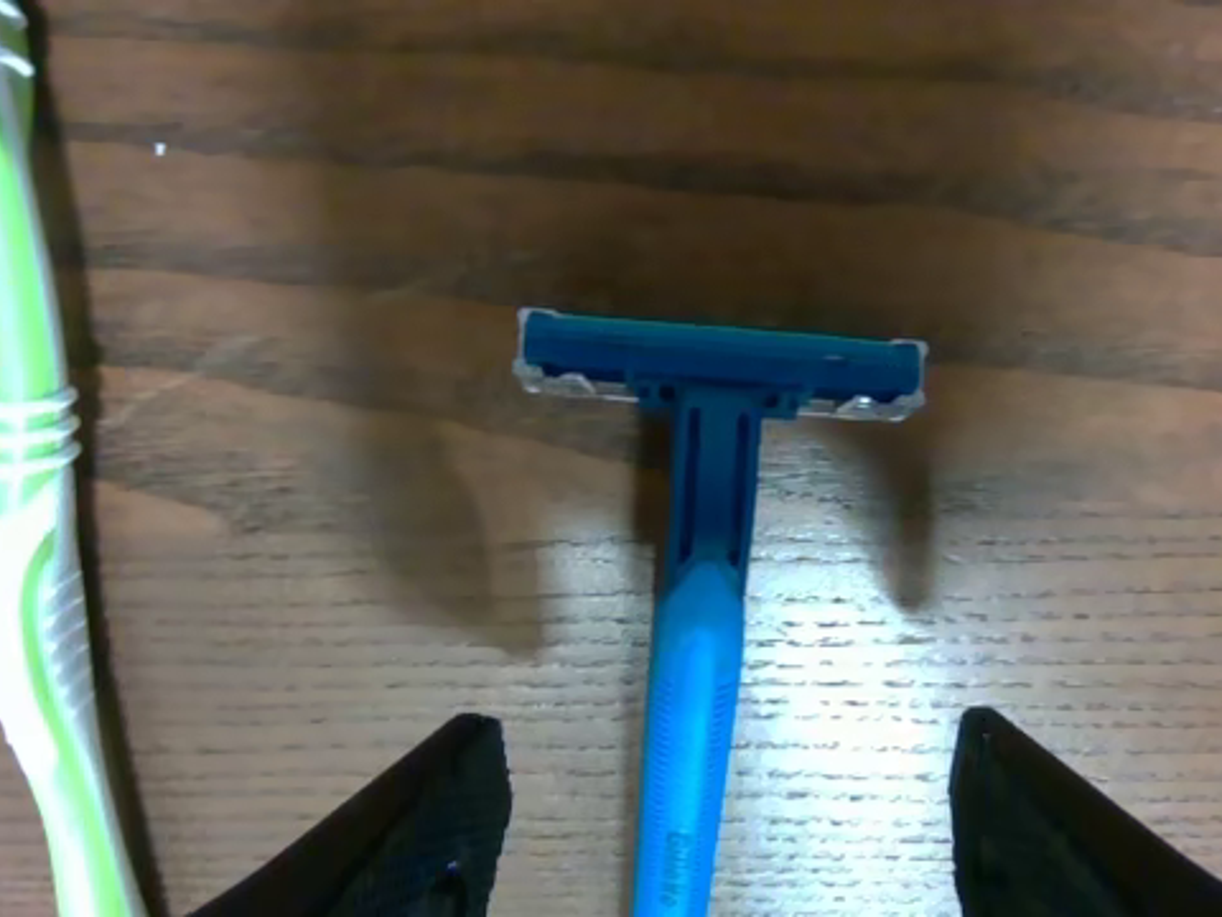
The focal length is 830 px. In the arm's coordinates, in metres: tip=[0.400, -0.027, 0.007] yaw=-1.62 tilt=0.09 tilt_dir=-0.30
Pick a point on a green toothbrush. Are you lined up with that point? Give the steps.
Green toothbrush: at (14, 485)
Spot straight below the gripper: (698, 753)
Offset right in the picture ≈ -0.076 m
Offset up in the picture ≈ 0.030 m
Picture right, in the arm's axes = (cos(yaw), sin(yaw)) = (cos(-1.62), sin(-1.62)) = (-0.049, -0.999)
Picture up, in the arm's axes = (-sin(yaw), cos(yaw)) = (0.999, -0.049)
Move = offset right × picture right + offset up × picture up = -0.076 × (-0.049, -0.999) + 0.030 × (0.999, -0.049) = (0.034, 0.074) m
New position = tip + move = (0.400, -0.027) + (0.034, 0.074) = (0.434, 0.047) m
Distance to move = √(0.034² + 0.074²) = 0.081 m
Lined up (within 0.02 m)? 0.081 ≥ 0.02, so no
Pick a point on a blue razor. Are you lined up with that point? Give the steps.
Blue razor: at (701, 615)
Spot straight below the gripper: (698, 753)
Offset right in the picture ≈ 0.000 m
Offset up in the picture ≈ 0.019 m
Picture right, in the arm's axes = (cos(yaw), sin(yaw)) = (cos(-1.62), sin(-1.62)) = (-0.049, -0.999)
Picture up, in the arm's axes = (-sin(yaw), cos(yaw)) = (0.999, -0.049)
Move = offset right × picture right + offset up × picture up = 0.000 × (-0.049, -0.999) + 0.019 × (0.999, -0.049) = (0.019, -0.001) m
New position = tip + move = (0.400, -0.027) + (0.019, -0.001) = (0.419, -0.028) m
Distance to move = √(0.019² + (-0.001)²) = 0.019 m
Lined up (within 0.02 m)? 0.019 < 0.02, so yes
